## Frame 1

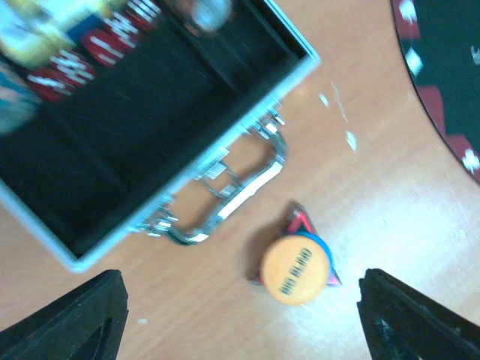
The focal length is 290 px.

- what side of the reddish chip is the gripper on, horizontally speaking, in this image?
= right
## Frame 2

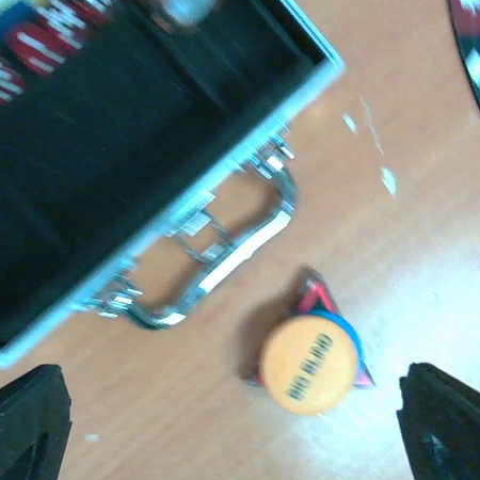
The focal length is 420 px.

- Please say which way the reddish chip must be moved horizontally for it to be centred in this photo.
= right
